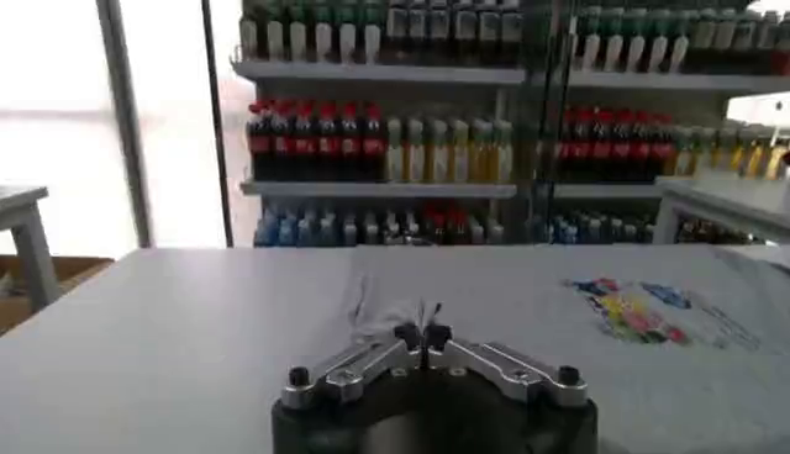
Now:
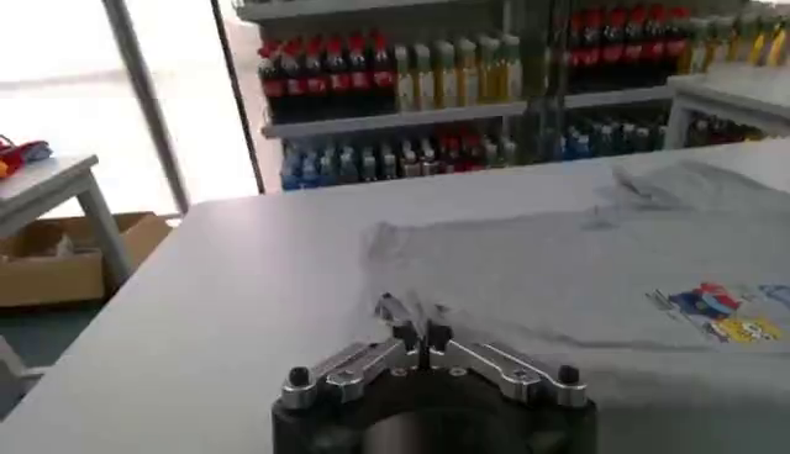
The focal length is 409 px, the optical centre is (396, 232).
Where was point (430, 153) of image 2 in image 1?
[414, 228]
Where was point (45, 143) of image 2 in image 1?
out of view
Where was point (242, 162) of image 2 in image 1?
[215, 219]
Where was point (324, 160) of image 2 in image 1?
[302, 224]
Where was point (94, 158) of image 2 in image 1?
[43, 191]
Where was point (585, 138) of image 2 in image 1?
[573, 229]
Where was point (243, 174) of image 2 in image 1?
[215, 232]
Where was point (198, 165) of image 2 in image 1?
[171, 215]
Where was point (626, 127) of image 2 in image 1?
[614, 222]
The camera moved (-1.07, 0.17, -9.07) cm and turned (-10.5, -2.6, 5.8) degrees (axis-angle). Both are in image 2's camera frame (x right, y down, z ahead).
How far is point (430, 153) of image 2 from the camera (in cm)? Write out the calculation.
Match in image 1: (414, 228)
Lens distortion: small
With the camera's turn undone = (414, 228) rotated by (10.5, 2.6, -5.8) degrees = (429, 149)
Disparity in y = 149 - 153 = -4 px, too small to triangulate
Depth by eye ≈ 144.6 cm
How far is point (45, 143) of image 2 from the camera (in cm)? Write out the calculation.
Match in image 1: out of view, so can't triangulate
Depth by eye ≈ 103.4 cm
